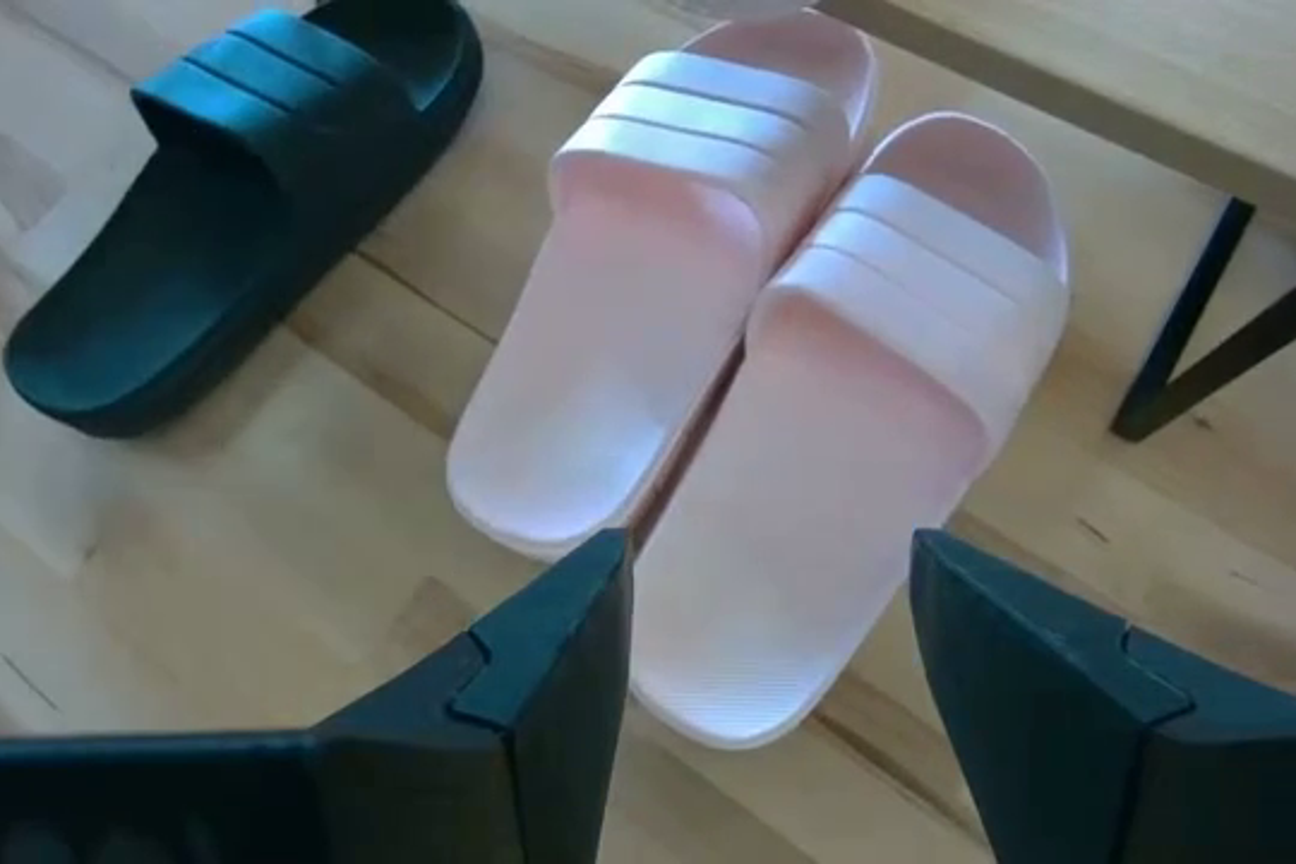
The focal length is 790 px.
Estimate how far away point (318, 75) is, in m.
0.308
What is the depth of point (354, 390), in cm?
32.7
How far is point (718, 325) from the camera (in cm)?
29.0
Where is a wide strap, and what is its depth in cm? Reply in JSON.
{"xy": [279, 87], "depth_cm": 30.2}
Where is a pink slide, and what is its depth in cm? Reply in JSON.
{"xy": [908, 315], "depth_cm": 24.9}
